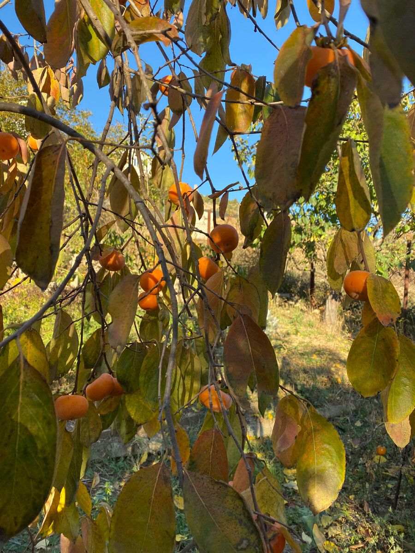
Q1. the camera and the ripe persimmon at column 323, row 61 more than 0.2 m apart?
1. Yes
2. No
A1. 1

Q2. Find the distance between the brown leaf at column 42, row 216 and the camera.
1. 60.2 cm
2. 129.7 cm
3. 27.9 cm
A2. 1

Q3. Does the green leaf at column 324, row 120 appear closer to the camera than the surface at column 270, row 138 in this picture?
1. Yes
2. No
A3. 1

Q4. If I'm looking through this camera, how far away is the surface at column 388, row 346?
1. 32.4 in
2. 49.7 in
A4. 1

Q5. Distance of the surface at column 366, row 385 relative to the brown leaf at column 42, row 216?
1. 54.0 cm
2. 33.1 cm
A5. 1

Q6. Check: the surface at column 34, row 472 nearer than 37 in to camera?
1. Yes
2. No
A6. 1

